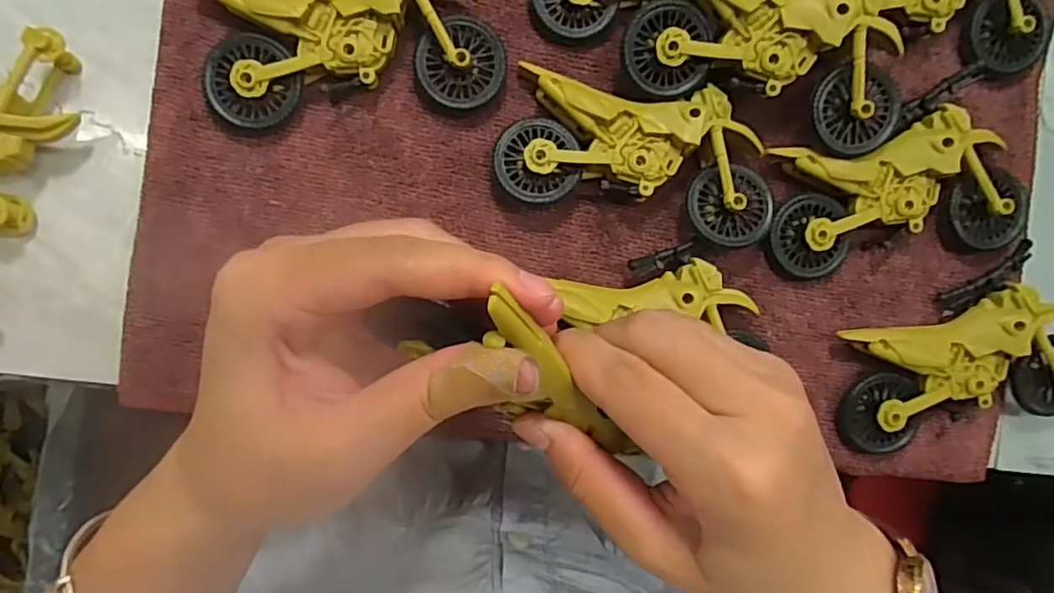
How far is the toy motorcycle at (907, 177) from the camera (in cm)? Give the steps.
Edge pixels: (802, 241), (1015, 200)
Real span ≈ 9.6 cm
Span in the image = √((1015 - 802)² + (241 - 200)²) = 217 px
Focal length ≈ 620 px
Distance = focal length · real span / span in the image = 620 · 9.6 / 217 = 27.4 cm
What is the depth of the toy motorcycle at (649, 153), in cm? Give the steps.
Edge pixels: (494, 148), (772, 210)
Real span ≈ 12.1 cm
Span in the image = √((772 - 494)² + (210 - 148)²) = 285 px
Distance = focal length · real span / span in the image = 620 · 12.1 / 285 = 26.3 cm
